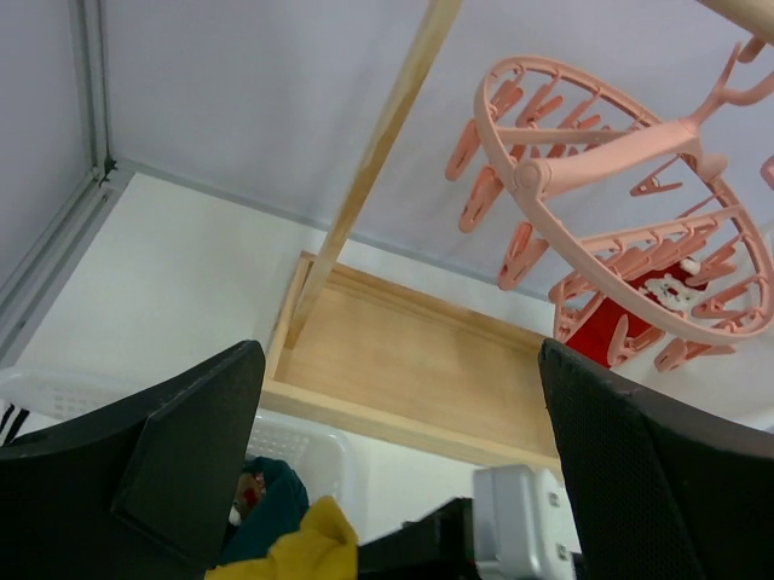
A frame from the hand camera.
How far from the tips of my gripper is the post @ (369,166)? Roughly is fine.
About 304 millimeters.

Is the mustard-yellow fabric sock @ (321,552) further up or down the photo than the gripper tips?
Down.

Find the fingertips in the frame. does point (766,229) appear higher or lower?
Higher.

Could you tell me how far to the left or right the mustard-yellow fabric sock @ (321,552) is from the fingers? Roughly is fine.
Left by 40 millimeters.

